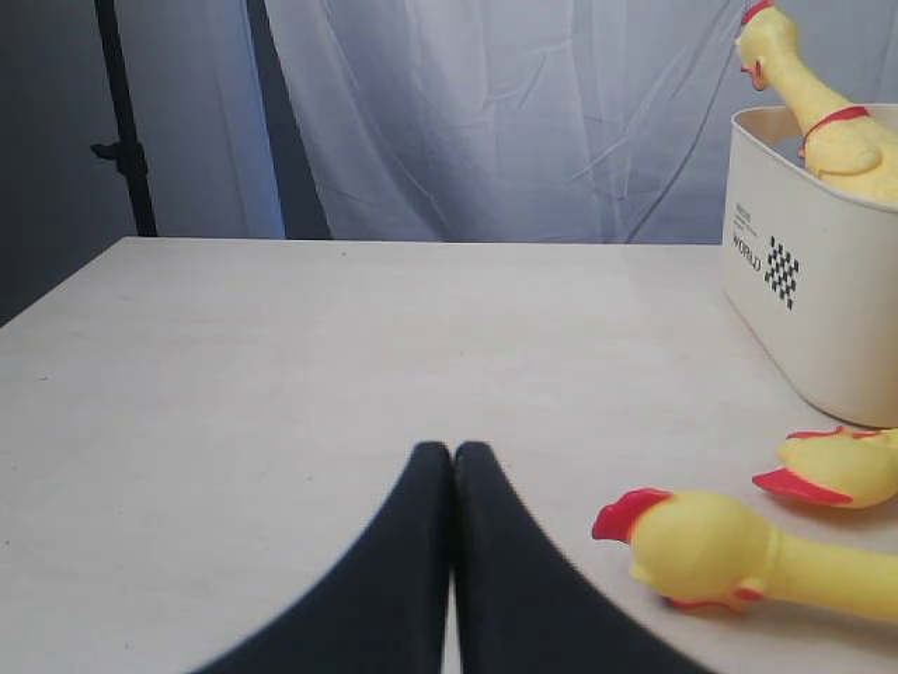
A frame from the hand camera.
* **left/right shift for the gripped rubber chicken located at (706, 551):** right by 10.7 cm
* **the gripped rubber chicken located at (706, 551) approach depth from the jaw tips:** 13.8 cm
